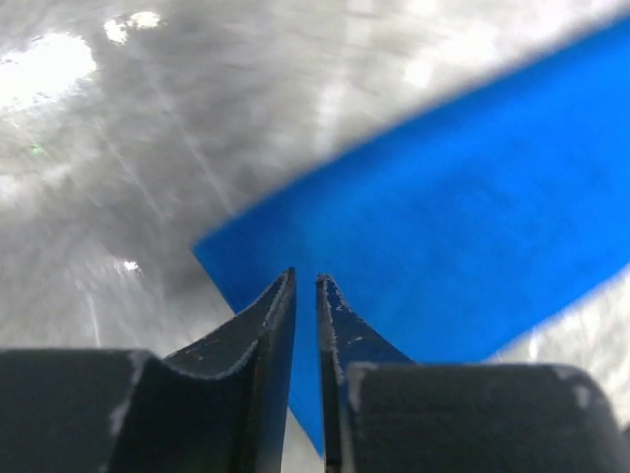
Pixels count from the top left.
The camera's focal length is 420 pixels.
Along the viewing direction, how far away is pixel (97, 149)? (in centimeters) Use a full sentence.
The distance from the camera to pixel (97, 149) is 13.7 centimeters.
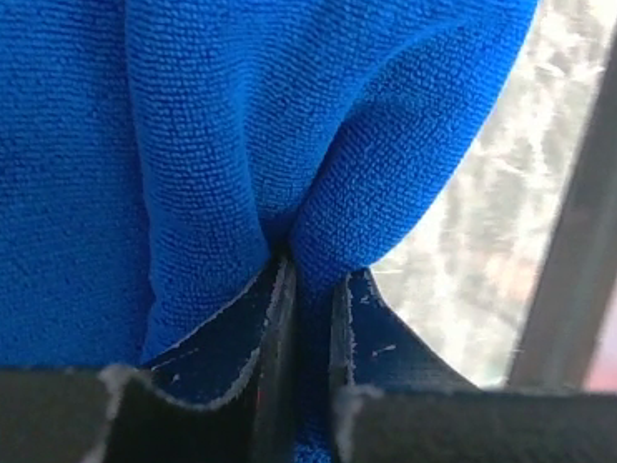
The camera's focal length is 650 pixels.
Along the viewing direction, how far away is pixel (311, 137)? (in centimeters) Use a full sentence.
The distance from the camera to pixel (311, 137) is 11.9 centimeters.
